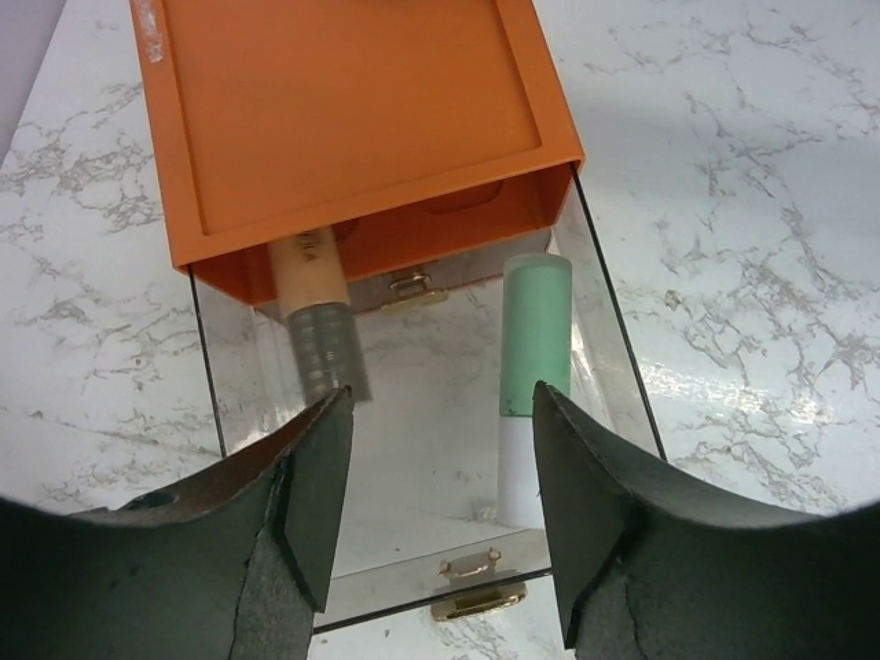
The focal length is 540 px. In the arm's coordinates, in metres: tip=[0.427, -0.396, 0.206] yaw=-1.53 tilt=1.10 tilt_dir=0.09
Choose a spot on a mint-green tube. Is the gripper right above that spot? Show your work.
Mint-green tube: pixel (536, 330)
Spot straight below the gripper: (475, 428)
Offset right in the picture ≈ 0.032 m
Offset up in the picture ≈ 0.036 m
Picture right, in the arm's axes = (cos(yaw), sin(yaw)) = (cos(-1.53), sin(-1.53)) = (0.041, -0.999)
Picture up, in the arm's axes = (-sin(yaw), cos(yaw)) = (0.999, 0.041)
Move = offset right × picture right + offset up × picture up = 0.032 × (0.041, -0.999) + 0.036 × (0.999, 0.041) = (0.037, -0.030) m
Target = tip + move = (0.427, -0.396) + (0.037, -0.030) = (0.464, -0.426) m
Length of the move = √(0.037² + (-0.030)²) = 0.048 m
Lined up (within 0.02 m)? 0.048 ≥ 0.02, so no
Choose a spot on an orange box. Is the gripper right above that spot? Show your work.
Orange box: pixel (410, 123)
Spot straight below the gripper: (475, 428)
Offset right in the picture ≈ -0.016 m
Offset up in the picture ≈ 0.112 m
Picture right, in the arm's axes = (cos(yaw), sin(yaw)) = (cos(-1.53), sin(-1.53)) = (0.041, -0.999)
Picture up, in the arm's axes = (-sin(yaw), cos(yaw)) = (0.999, 0.041)
Move = offset right × picture right + offset up × picture up = -0.016 × (0.041, -0.999) + 0.112 × (0.999, 0.041) = (0.111, 0.021) m
Target = tip + move = (0.427, -0.396) + (0.111, 0.021) = (0.538, -0.375) m
Length of the move = √(0.111² + 0.021²) = 0.113 m
Lined up (within 0.02 m)? 0.113 ≥ 0.02, so no
